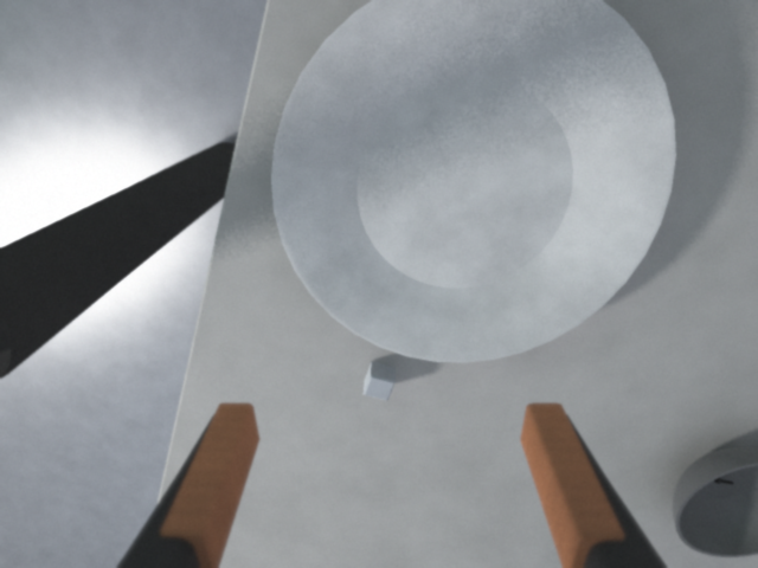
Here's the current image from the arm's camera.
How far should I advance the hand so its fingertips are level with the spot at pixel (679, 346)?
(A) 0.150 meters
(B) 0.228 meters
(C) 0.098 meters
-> B
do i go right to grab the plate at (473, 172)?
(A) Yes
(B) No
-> A
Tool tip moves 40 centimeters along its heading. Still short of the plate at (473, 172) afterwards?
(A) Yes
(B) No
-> B
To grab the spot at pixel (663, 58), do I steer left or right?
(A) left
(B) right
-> B
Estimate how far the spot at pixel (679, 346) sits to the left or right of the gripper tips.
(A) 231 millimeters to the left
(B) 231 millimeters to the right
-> B
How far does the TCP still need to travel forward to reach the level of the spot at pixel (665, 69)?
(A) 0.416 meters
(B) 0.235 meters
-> B
